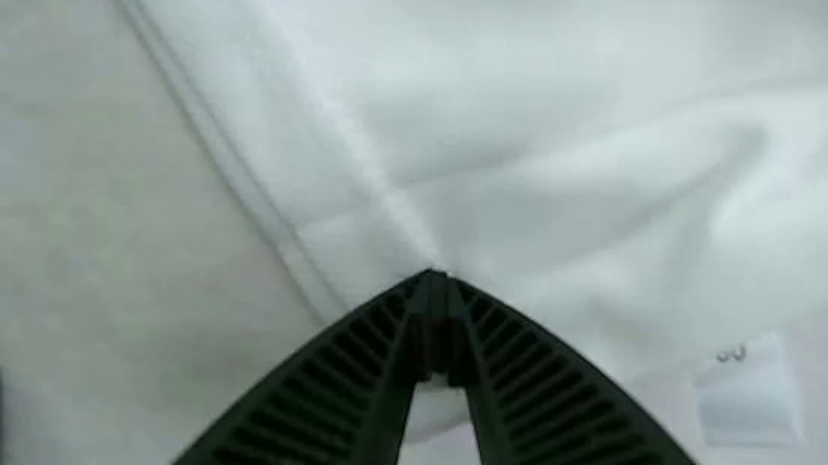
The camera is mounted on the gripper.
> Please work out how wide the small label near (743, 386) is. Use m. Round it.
0.02 metres wide.
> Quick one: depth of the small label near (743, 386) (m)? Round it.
Looks like 0.13 metres.
